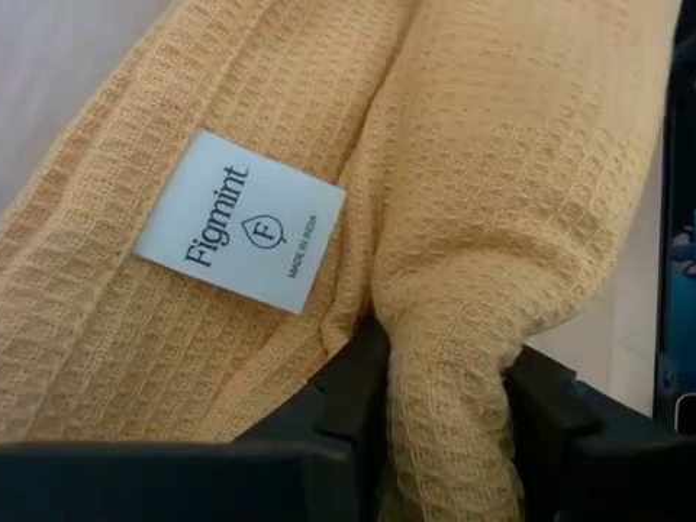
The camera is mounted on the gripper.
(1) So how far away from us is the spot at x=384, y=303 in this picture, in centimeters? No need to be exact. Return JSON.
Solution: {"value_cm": 10}
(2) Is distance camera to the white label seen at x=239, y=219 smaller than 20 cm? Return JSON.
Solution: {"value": true}
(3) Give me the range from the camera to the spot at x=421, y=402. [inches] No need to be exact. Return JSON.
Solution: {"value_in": 3}
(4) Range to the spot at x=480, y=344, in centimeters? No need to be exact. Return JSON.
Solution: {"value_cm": 8}
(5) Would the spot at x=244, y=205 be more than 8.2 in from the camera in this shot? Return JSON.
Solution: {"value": false}
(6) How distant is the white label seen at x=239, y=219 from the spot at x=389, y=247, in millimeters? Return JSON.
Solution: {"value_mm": 32}
